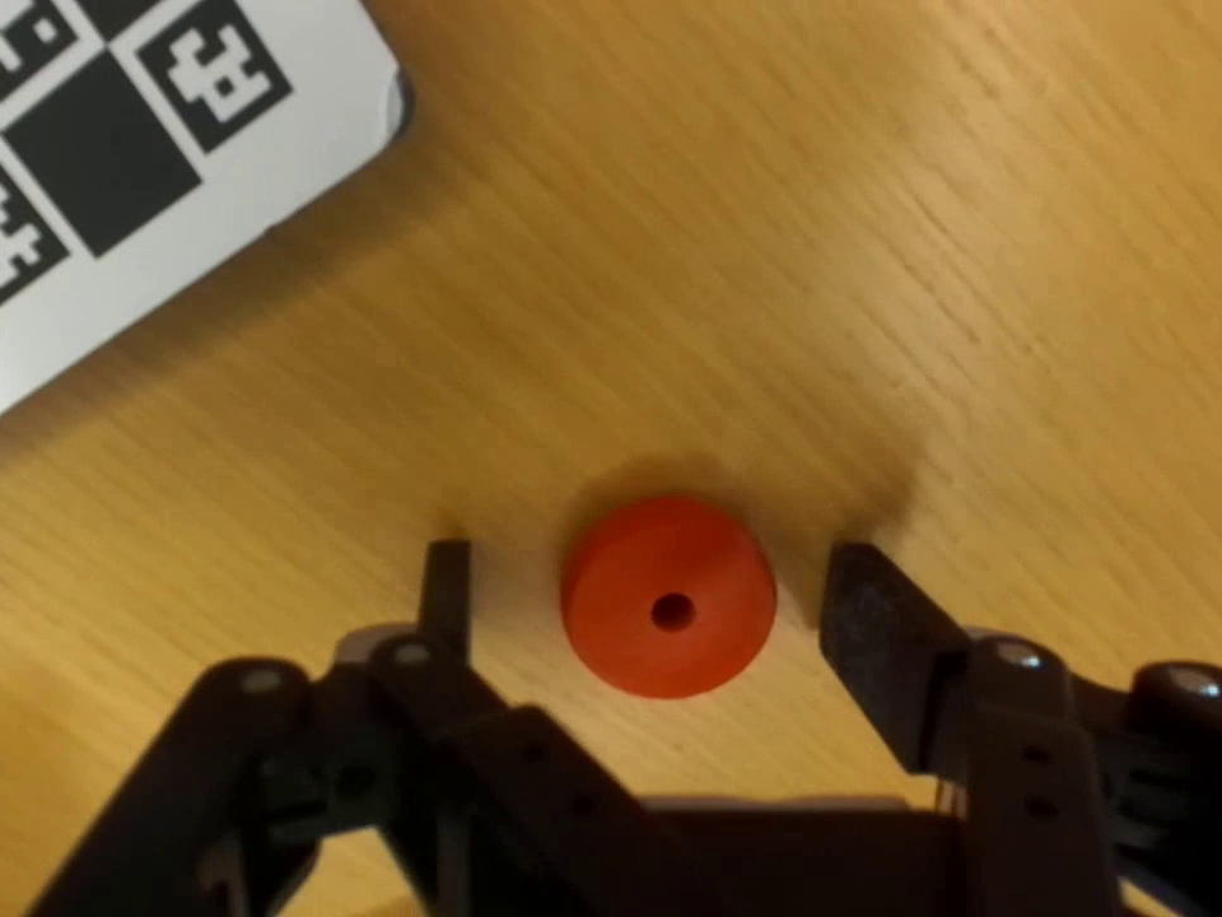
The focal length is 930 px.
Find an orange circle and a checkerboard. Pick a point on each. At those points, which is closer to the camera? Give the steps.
Orange circle: at (666, 577), depth ≈ 15.8 cm
Checkerboard: at (96, 135), depth ≈ 12.5 cm
Compare the depths: 12.5 < 15.8
Closer to the camera: checkerboard
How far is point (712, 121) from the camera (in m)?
0.140
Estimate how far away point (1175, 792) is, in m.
0.112
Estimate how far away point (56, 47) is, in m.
0.121
